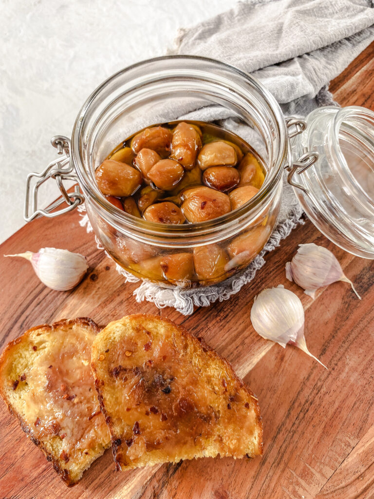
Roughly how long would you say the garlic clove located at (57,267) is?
Looks like 0.046 m.
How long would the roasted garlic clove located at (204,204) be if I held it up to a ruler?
I'd say 0.023 m.
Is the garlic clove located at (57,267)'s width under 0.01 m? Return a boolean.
False
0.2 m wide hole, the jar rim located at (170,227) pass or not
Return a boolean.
True
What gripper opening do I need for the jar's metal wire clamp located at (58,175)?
My estimate is 0.030 m.
